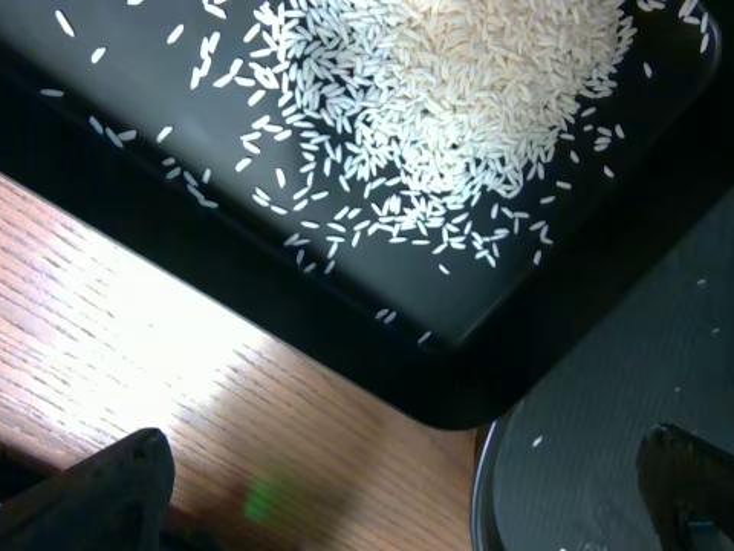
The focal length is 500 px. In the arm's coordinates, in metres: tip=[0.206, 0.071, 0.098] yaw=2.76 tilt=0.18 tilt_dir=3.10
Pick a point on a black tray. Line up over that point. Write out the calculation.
Black tray: pixel (704, 115)
Spot straight below the gripper: (360, 256)
Error right in the picture ≈ 0.130 m
Error up in the picture ≈ 0.053 m
Picture right, in the arm's axes = (cos(yaw), sin(yaw)) = (cos(2.76), sin(2.76)) = (-0.928, 0.372)
Picture up, in the arm's axes = (-sin(yaw), cos(yaw)) = (-0.372, -0.928)
Move = error right · picture right + error up · picture up = 0.130 · (-0.928, 0.372) + 0.053 · (-0.372, -0.928) = (-0.140, -0.001) m
Goal = tip + move = (0.206, 0.071) + (-0.140, -0.001) = (0.066, 0.070) m
Length of the move = √((-0.140)² + (-0.001)²) = 0.140 m
Already lined up (within 0.02 m)? 0.140 ≥ 0.02, so no
